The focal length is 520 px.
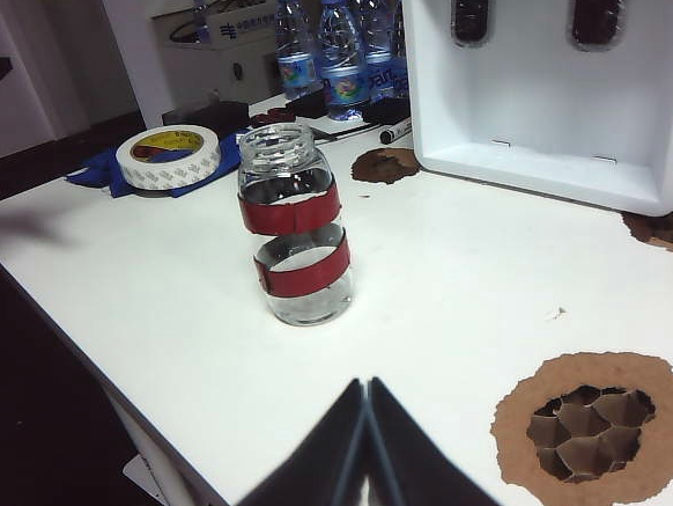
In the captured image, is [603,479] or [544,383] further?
[544,383]

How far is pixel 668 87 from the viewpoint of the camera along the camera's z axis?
372 mm

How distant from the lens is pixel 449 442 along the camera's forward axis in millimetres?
269

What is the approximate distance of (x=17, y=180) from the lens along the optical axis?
10.136 feet

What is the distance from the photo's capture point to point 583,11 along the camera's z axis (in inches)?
14.55

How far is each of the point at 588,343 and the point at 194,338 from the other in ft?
0.849

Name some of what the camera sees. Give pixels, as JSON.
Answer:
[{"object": "water bottle", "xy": [295, 225]}]

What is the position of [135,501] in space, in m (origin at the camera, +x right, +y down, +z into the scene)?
(-0.408, 0.506, 1.091)

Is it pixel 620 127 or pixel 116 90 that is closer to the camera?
pixel 620 127

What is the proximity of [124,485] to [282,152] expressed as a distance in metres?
1.065

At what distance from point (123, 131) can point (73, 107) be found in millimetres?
381

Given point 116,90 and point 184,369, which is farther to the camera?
point 116,90

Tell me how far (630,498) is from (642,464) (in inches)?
0.77

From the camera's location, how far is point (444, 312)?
0.355 metres

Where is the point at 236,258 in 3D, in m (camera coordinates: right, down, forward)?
(-0.087, 0.005, 0.462)

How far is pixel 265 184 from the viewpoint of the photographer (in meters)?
0.314

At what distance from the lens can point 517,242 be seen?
0.411 meters

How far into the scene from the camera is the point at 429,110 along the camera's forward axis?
52.1 cm
